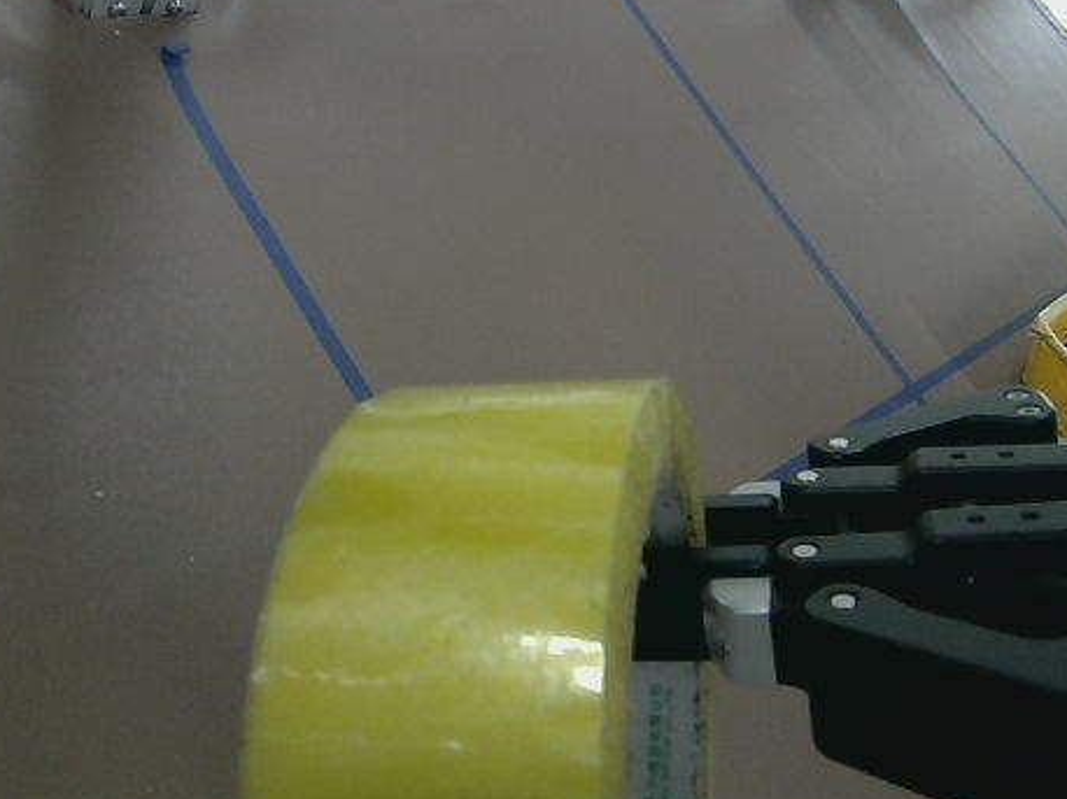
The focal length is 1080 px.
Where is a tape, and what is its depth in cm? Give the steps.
Location: (460, 741)
Edges: (257, 642), (630, 642)
Size in pixels = 630 − 257 = 373 px
Real size ≈ 5.3 cm
Distance = focal length × real size ÷ size in pixels = 1080 × 5.3 ÷ 373 = 15.3 cm
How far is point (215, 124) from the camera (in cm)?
55.3
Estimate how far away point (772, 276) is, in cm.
73.6
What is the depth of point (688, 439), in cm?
21.3
